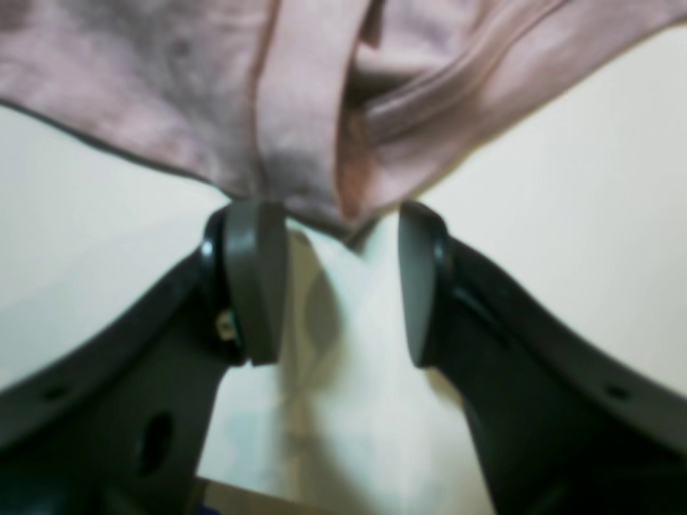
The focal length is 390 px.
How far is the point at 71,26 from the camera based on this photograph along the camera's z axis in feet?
0.40

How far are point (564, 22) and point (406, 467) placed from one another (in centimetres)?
14.8

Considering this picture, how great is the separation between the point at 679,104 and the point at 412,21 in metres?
0.08

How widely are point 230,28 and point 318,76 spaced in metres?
0.03

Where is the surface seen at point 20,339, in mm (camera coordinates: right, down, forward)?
(-112, 28, 134)

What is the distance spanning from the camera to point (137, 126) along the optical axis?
0.414ft

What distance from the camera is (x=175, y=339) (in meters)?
0.07

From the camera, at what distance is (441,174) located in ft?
0.40

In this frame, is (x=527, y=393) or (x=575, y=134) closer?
(x=527, y=393)

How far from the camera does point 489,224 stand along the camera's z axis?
0.401 feet

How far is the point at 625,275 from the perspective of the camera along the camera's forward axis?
4.87 inches

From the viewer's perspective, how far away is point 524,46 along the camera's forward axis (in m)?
0.12

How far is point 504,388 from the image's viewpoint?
0.232ft

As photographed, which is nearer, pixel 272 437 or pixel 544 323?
pixel 544 323

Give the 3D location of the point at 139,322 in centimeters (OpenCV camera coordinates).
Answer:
(-3.6, 1.2, 7.0)

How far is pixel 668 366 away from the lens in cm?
12.7

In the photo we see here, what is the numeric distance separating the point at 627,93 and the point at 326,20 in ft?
0.30

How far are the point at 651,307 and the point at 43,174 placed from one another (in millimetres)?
202

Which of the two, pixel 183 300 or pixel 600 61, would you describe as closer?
pixel 183 300

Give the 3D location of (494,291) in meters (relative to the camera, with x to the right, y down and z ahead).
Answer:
(0.029, 0.006, 0.075)

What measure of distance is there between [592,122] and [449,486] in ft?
0.41
